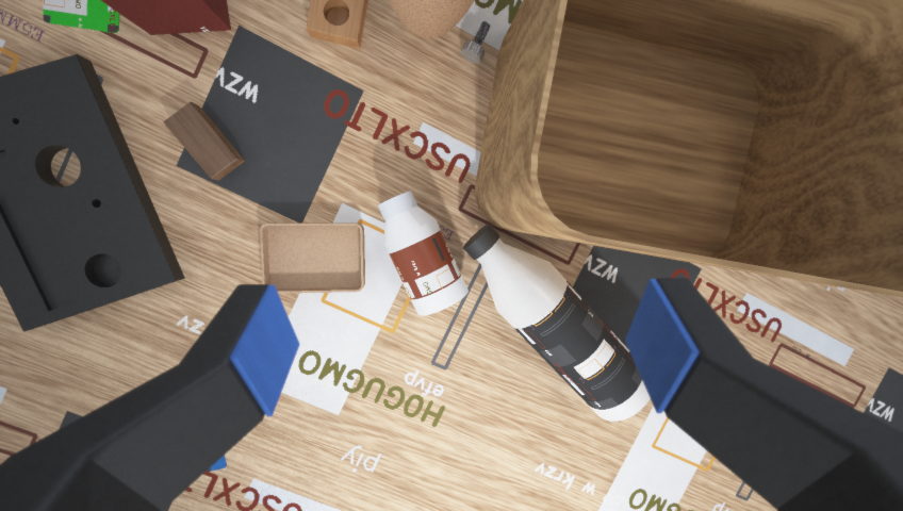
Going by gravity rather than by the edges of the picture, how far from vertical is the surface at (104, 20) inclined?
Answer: ~90°
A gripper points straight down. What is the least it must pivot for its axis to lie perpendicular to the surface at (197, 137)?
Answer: ~0°
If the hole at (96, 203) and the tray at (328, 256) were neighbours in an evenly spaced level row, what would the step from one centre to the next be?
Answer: ~17.0 cm
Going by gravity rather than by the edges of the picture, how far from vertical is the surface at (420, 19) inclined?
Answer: ~7°
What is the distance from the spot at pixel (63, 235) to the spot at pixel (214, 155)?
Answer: ~13.3 cm
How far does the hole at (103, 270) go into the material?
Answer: ~0.9 cm
